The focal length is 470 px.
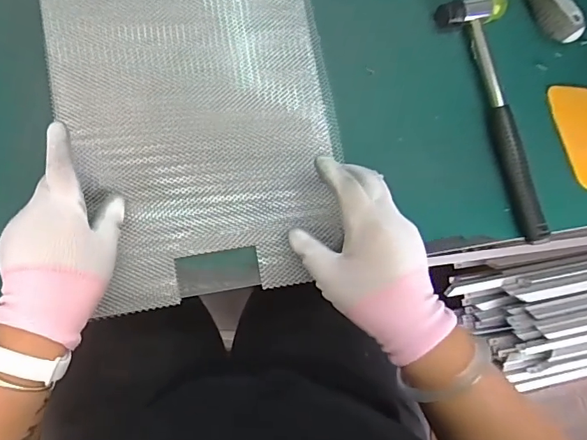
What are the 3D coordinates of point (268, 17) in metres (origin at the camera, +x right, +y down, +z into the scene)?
(-0.027, -0.193, 0.453)

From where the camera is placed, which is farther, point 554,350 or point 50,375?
point 554,350

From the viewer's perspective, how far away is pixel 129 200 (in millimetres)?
404

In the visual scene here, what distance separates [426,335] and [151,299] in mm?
225

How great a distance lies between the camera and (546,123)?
519 millimetres

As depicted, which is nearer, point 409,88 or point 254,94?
point 254,94

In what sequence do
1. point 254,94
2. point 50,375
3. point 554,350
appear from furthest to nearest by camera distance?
point 554,350 → point 254,94 → point 50,375

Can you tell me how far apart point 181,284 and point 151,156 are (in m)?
0.121

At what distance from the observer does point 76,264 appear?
327 millimetres

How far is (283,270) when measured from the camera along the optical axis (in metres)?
0.430

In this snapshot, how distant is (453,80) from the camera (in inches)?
20.09

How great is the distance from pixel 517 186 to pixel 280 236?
8.96 inches

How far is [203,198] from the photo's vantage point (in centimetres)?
42.4

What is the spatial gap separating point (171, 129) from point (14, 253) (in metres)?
0.178

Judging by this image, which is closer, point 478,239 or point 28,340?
point 28,340

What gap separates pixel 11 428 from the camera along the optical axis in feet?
0.997

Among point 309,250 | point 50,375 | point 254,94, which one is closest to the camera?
point 50,375

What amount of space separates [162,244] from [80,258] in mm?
90

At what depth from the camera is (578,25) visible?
498mm

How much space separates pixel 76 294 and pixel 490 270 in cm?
55.0

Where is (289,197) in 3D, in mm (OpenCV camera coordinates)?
(-6, -21, 440)

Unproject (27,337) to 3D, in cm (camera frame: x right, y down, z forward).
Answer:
(-19.0, 8.4, 30.8)

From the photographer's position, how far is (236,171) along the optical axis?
17.13 inches
